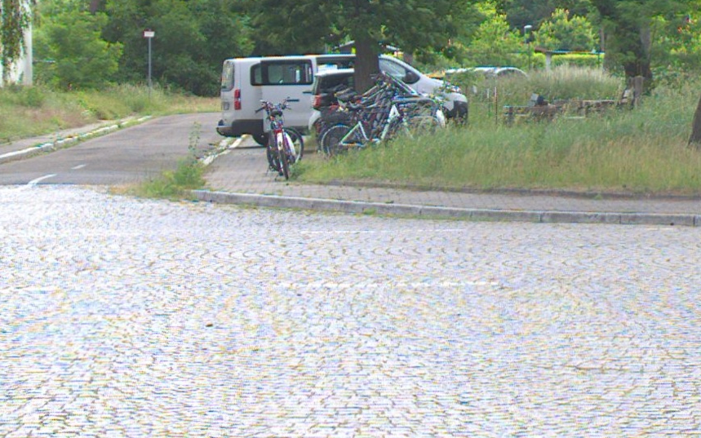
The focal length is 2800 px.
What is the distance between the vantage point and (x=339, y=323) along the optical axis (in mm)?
16783

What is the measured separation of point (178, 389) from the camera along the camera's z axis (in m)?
13.4

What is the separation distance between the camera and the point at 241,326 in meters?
16.7

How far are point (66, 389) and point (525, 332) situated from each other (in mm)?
3499

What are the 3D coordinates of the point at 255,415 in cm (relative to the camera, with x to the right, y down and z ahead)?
(-41, 86, 1233)

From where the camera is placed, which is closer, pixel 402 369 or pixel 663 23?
pixel 402 369

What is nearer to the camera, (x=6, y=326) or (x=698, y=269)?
(x=6, y=326)

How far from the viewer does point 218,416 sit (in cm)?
1234

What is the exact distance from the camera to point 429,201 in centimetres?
3087

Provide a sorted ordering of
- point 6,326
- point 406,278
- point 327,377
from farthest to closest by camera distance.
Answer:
point 406,278, point 6,326, point 327,377

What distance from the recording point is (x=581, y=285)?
19.2m

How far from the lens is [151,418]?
12214mm

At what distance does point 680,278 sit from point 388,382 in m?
6.47

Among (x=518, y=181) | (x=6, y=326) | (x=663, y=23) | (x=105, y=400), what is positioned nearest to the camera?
(x=105, y=400)

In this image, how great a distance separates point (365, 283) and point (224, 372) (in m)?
5.75

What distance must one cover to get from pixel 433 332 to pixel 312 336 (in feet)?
2.36

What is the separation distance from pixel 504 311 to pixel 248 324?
5.81 feet

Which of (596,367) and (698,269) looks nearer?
(596,367)

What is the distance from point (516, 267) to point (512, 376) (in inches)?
274

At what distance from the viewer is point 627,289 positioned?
1901 centimetres

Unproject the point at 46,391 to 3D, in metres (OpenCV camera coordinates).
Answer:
(-1.45, 0.82, 13.47)

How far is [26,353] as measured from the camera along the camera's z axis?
1532 centimetres

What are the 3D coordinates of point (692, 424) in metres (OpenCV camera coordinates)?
(1.45, 0.87, 11.88)
